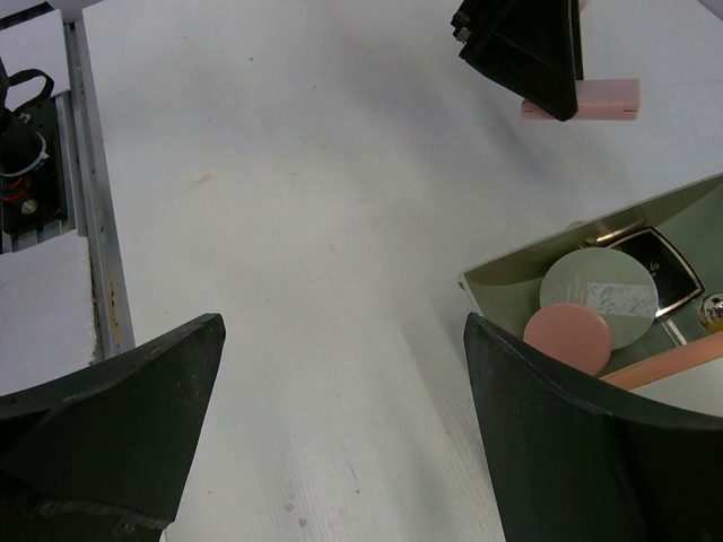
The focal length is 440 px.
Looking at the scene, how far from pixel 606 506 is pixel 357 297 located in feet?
1.12

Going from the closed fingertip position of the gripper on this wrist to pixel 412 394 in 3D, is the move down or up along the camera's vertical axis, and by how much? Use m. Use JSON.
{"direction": "down", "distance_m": 0.080}

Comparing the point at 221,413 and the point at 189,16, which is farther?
the point at 189,16

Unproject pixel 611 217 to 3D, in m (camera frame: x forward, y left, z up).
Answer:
(0.308, -0.175, 0.042)

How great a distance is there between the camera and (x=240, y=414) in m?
0.38

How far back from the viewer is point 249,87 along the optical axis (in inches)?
21.26

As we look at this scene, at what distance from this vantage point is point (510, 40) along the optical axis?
0.28 metres

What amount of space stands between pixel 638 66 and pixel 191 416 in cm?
55.5

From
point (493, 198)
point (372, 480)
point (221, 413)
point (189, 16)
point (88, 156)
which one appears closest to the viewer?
point (372, 480)

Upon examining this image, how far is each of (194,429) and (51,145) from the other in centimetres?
57.2

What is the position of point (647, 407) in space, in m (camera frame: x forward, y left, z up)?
(0.076, -0.050, -0.022)

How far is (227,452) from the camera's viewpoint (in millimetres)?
367

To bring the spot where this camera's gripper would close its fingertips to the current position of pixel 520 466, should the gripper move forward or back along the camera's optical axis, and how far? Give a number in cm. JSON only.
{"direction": "back", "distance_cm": 4.9}

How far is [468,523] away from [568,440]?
0.29 meters

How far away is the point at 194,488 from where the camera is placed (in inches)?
14.17

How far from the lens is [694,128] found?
428mm

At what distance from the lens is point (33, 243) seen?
0.49m

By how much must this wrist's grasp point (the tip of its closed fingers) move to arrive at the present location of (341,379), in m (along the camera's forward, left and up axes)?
(0.229, 0.011, -0.071)

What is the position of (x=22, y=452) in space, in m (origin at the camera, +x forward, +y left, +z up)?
(0.063, 0.049, -0.025)

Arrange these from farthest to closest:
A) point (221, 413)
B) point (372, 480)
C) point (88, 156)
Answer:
point (88, 156)
point (221, 413)
point (372, 480)

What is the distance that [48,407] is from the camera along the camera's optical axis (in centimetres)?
7.3

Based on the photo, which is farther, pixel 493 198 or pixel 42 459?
pixel 493 198

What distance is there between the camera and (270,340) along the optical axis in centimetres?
40.2

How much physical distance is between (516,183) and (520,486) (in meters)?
0.38

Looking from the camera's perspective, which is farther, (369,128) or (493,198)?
(369,128)

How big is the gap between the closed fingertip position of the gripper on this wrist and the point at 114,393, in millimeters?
76

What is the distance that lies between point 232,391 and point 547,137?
0.39 m
